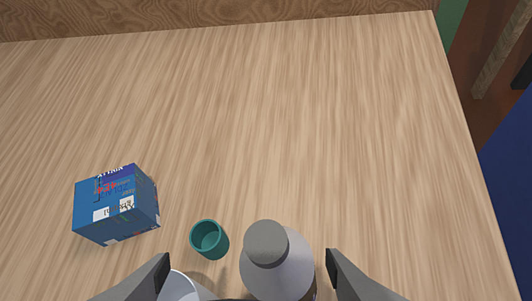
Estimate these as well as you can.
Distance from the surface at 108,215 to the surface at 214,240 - 129 mm
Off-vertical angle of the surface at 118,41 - 90°
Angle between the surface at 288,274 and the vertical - 26°
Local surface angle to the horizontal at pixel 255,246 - 0°
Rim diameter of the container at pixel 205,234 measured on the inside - 34 mm
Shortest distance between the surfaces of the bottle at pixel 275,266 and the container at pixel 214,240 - 58 mm
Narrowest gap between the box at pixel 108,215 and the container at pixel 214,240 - 65 mm
